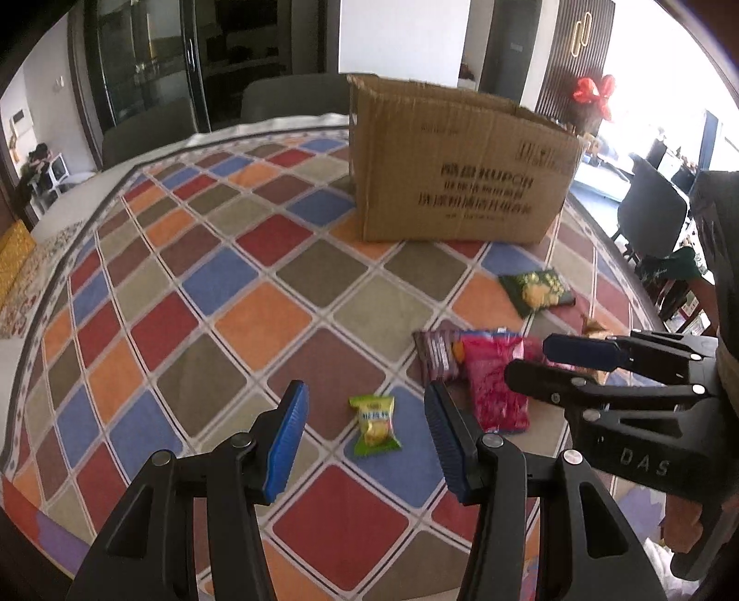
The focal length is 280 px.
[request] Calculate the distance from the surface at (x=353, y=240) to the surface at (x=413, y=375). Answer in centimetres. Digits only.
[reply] 15.5
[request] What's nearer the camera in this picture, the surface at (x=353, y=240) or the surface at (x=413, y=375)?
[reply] surface at (x=413, y=375)
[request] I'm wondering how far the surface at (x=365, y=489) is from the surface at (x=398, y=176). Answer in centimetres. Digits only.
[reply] 23.9
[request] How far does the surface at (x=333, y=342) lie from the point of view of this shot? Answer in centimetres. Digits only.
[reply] 22.1
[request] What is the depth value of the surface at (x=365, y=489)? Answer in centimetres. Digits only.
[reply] 16.0
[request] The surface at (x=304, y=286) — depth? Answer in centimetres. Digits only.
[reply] 25.2
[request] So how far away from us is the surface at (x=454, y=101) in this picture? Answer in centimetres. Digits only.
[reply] 26.8
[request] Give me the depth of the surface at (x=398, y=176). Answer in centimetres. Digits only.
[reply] 22.0
